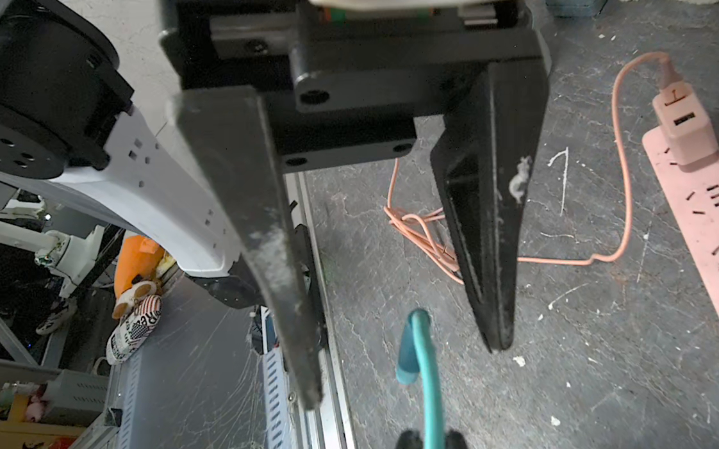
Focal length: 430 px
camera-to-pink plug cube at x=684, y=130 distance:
251 millimeters.
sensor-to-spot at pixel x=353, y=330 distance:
520 millimeters.
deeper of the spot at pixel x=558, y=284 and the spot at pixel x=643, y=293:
The spot at pixel x=558, y=284.
